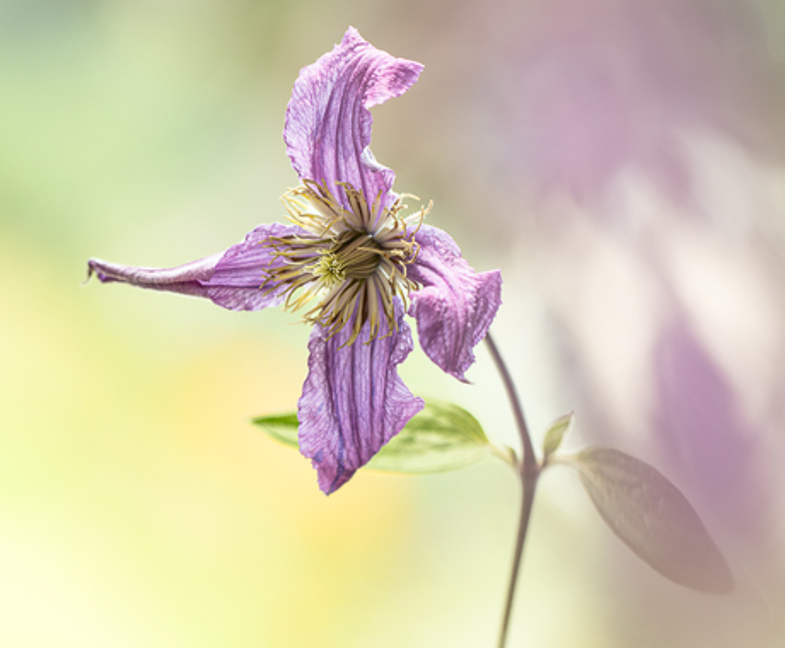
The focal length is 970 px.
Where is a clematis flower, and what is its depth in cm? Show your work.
Position in the image: (345, 266)
Edge pixels: (325, 55), (366, 461)
Size in the image = √((366 - 325)² + (461 - 55)²) = 408 px
Physical size ≈ 6.3 cm
Depth = focal length · physical size / size in the image = 970 · 6.3 / 408 = 15.0 cm
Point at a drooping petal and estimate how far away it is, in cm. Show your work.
Position in the image: (212, 273)
Edge pixels: (89, 273), (282, 261)
Size in the image = √((282 - 89)² + (273 - 261)²) = 193 px
Physical size ≈ 3.0 cm
Depth = focal length · physical size / size in the image = 970 · 3.0 / 193 = 15.1 cm
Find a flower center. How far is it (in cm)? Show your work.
Position in the image: (345, 260)
Edge pixels: (294, 190), (395, 328)
Size in the image = √((395 - 294)² + (328 - 190)²) = 171 px
Physical size ≈ 2.7 cm
Depth = focal length · physical size / size in the image = 970 · 2.7 / 171 = 15.3 cm
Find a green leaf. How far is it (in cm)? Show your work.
Position in the image: (413, 442)
Edge pixels: (253, 422), (488, 444)
Size in the image = √((488 - 253)² + (444 - 422)²) = 236 px
Physical size ≈ 4.2 cm
Depth = focal length · physical size / size in the image = 970 · 4.2 / 236 = 17.3 cm
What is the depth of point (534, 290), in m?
0.22
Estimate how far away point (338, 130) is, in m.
0.15
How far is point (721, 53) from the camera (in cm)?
18.2
